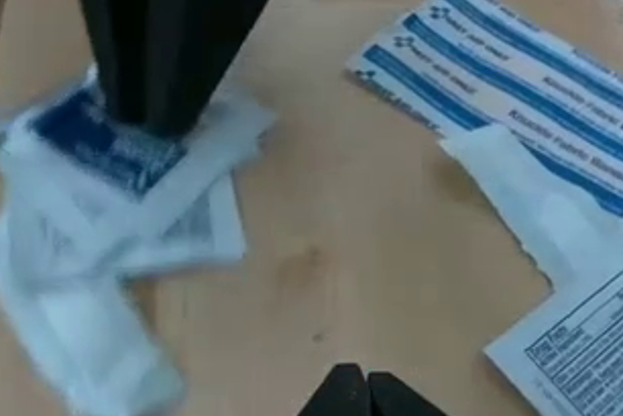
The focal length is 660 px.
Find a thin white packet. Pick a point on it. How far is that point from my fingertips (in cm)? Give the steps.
Where the fingertips would meet: at (374, 398), depth ≈ 11.0 cm
Thin white packet: at (100, 361), depth ≈ 13.2 cm
Ahead = object depth - fingertip depth = 13.2 - 11.0 = 2.2 cm
Right of the fingertips ≈ -5.3 cm
Down from the fingertips ≈ -0.3 cm
Total distance = sqrt(ahead^2 + right^2 + down^2) = sqrt(2.2^2 + (-5.3)^2 + (-0.3)^2) = 5.7 cm
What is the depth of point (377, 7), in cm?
19.3
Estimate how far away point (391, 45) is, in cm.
18.4
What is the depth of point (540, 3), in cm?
20.0
